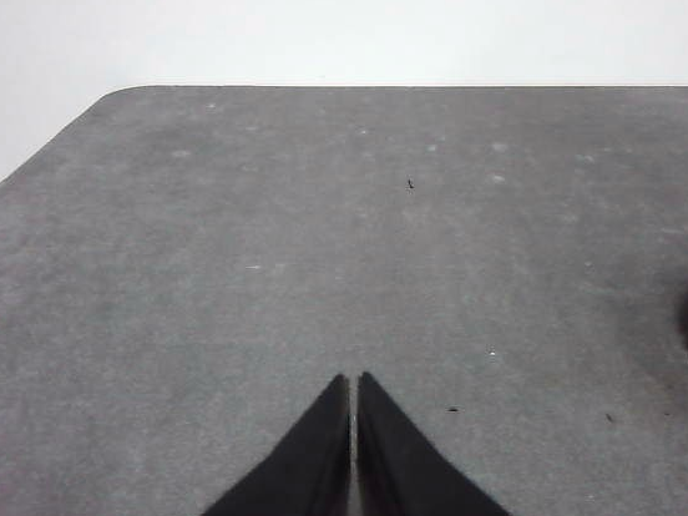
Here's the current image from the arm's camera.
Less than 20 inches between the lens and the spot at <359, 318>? yes
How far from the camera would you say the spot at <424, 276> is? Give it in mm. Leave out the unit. 361
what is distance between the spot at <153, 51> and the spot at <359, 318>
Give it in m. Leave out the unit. 0.507
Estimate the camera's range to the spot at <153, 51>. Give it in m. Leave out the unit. 0.677
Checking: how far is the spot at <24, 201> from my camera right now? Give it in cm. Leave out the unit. 44.8
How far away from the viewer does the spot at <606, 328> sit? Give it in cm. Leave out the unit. 31.7
